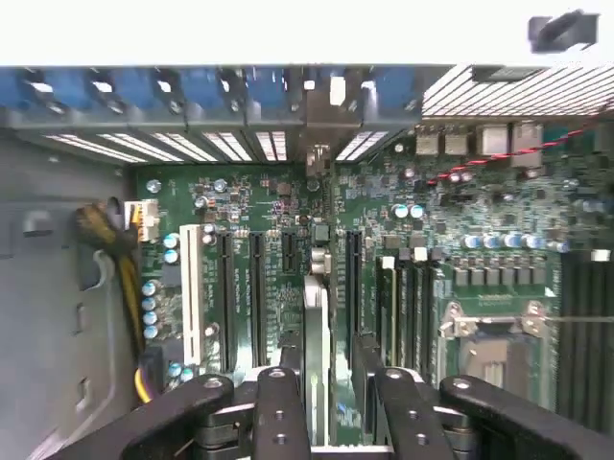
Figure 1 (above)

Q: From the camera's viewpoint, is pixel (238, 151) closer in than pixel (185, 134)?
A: nope
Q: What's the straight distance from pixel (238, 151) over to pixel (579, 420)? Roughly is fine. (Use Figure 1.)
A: Pixel (238, 151) and pixel (579, 420) are 29 cm apart.
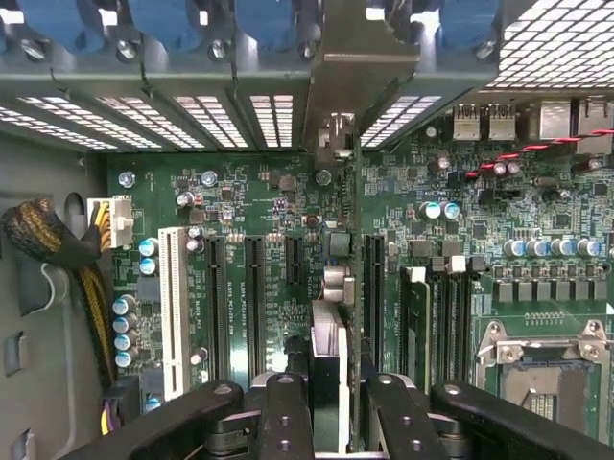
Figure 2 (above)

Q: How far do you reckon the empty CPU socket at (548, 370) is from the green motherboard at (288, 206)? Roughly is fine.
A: As the crow flies, the empty CPU socket at (548, 370) to the green motherboard at (288, 206) is 17 cm.
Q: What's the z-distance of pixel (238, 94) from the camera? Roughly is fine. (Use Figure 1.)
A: Pixel (238, 94) has a depth from the camera of 13 cm.
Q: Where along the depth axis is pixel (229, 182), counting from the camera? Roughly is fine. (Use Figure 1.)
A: Pixel (229, 182) lies at roughly 24 cm from the camera.
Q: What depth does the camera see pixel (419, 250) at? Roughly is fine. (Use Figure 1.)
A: The camera is separated from pixel (419, 250) by 23 cm.
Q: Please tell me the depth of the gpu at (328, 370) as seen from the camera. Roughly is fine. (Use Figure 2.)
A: The distance between the lens and the gpu at (328, 370) is 12 cm.
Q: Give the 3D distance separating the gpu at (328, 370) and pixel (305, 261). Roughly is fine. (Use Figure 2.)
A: The estimated distance from pixel (305, 261) to the gpu at (328, 370) is 8 cm.
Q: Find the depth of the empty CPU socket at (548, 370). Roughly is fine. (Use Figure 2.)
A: The empty CPU socket at (548, 370) has a depth from the camera of 20 cm.
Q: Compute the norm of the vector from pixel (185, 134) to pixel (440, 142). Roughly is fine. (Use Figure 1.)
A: The actual distance between pixel (185, 134) and pixel (440, 142) is close to 15 cm.
